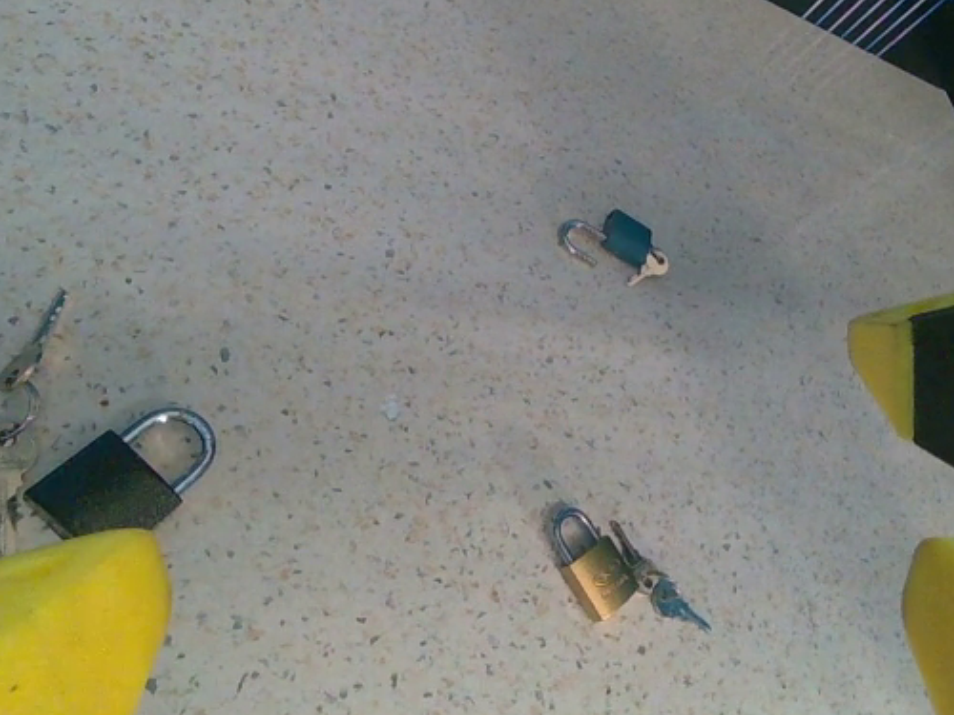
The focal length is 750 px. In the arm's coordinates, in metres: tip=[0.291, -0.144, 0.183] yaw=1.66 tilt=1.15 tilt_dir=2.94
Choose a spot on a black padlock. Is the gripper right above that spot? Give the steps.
Black padlock: at (113, 479)
Going straight down, the gripper lands at: (224, 697)
Gap right in the picture ≈ -0.046 m
Gap up in the picture ≈ 0.053 m
Picture right, in the arm's axes = (cos(yaw), sin(yaw)) = (cos(1.66), sin(1.66)) = (-0.089, 0.996)
Picture up, in the arm's axes = (-sin(yaw), cos(yaw)) = (-0.996, -0.089)
Move = gap right * picture right + gap up * picture up = -0.046 * (-0.089, 0.996) + 0.053 * (-0.996, -0.089) = (-0.049, -0.051) m
Target = tip + move = (0.291, -0.144) + (-0.049, -0.051) = (0.242, -0.195) m
Distance to move = sqrt((-0.049)^2 + (-0.051)^2) = 0.071 m
Lined up (within 0.02 m)? 0.071 >= 0.02, so no
